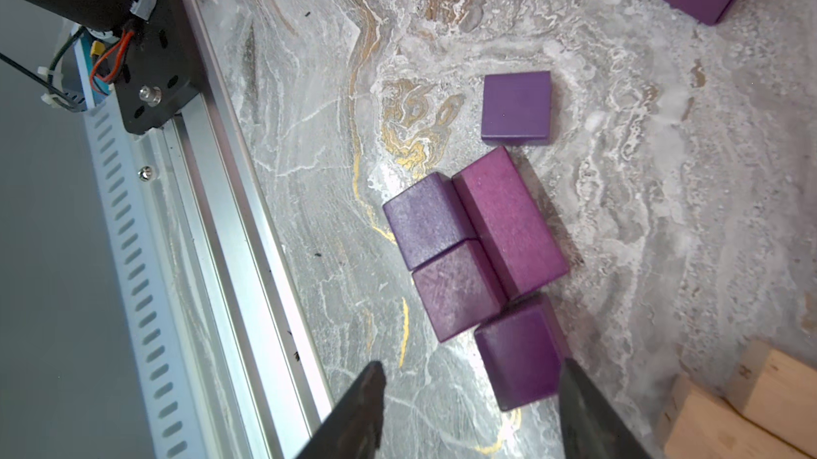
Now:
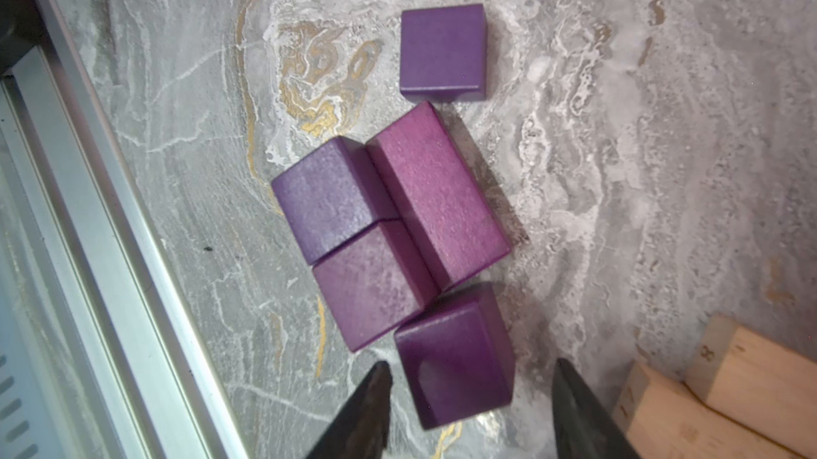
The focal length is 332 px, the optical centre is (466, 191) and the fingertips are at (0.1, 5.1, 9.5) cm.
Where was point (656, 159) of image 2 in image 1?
[697, 200]
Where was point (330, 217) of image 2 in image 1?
[427, 234]
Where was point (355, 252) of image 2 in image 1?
[446, 262]
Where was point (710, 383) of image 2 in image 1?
[746, 397]
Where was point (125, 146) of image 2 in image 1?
[259, 170]
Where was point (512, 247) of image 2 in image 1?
[569, 268]
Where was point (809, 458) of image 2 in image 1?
out of view
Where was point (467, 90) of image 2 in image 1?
[536, 138]
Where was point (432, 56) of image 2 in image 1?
[507, 110]
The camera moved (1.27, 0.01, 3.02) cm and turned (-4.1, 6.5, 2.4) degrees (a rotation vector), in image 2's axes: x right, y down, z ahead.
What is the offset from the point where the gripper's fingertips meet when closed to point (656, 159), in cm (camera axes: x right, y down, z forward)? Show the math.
Same point in image 1: (697, 200)
Lens distortion: small, but non-square pixels can throw off triangulation
Depth by eye ≈ 11.9 cm
Right of the camera = (x - centre x) × depth / focal length = (656 - 466) × 11.9 / 332 = 6.8 cm
Down from the camera = (y - centre y) × depth / focal length = (159 - 191) × 11.9 / 332 = -1.1 cm
From the fingertips = (right, down, depth) - fingertips = (6.8, -1.1, 11.9) - (0.1, 5.1, 9.5) = (6.7, -6.2, 2.4) cm
Is that point where the fingertips would close? no
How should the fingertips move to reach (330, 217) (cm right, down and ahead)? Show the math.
Same point in image 1: (427, 234)
Lens distortion: small
Corrected for the turn = (427, 234) rotated by (4.1, -6.5, -2.4) degrees = (390, 213)
Disparity in x = 390 - 330 = 60 px
Pixels from centre = 390 - 466 = -76 px
Depth = (focal length × move right - pixels from centre × move ahead) / disparity = (332 × 1.27 - (-76) × 3.02) / 60 = (421.64 - (-229.52)) / 60 = 651.16 / 60 = 10.9 cm
Right of the camera = (x - centre x) × depth / focal length = (330 - 466) × 10.9 / 332 = -4.5 cm
Down from the camera = (y - centre y) × depth / focal length = (217 - 191) × 10.9 / 332 = 0.9 cm
From the fingertips = (right, down, depth) - fingertips = (-4.5, 0.9, 10.9) - (0.1, 5.1, 9.5) = (-4.6, -4.2, 1.4) cm
Is that point where the fingertips would close? no
